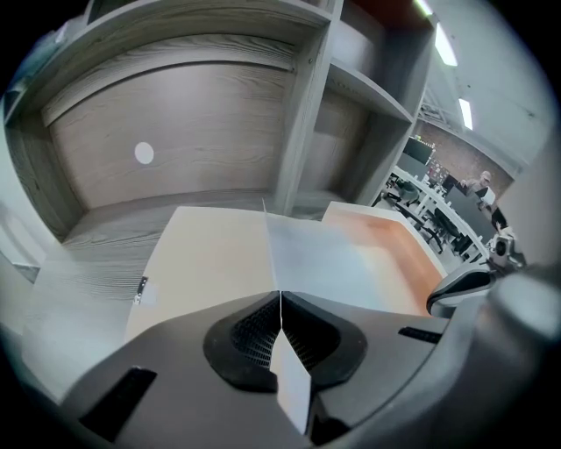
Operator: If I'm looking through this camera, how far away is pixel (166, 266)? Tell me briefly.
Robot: The distance between the lens and pixel (166, 266) is 5.7 inches.
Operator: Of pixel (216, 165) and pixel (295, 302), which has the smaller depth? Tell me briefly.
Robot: In the depth comparison of pixel (216, 165) and pixel (295, 302), the closer one is pixel (295, 302).
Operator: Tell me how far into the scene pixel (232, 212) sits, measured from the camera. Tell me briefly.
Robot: The distance from the camera to pixel (232, 212) is 9.4 inches.
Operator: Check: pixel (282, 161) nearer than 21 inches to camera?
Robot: Yes
